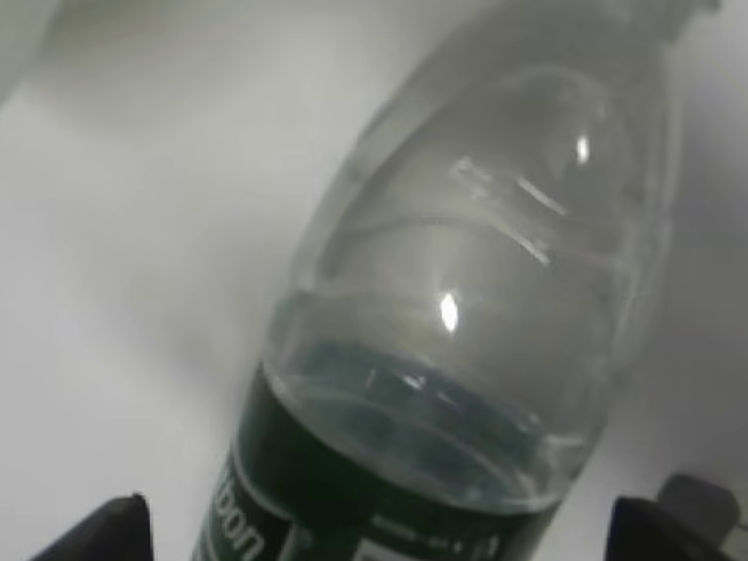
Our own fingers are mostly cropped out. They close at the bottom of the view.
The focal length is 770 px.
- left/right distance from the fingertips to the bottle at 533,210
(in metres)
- 0.033 metres to the right or so.
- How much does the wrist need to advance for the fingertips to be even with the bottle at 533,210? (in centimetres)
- 5.4 centimetres in the pointing direction.
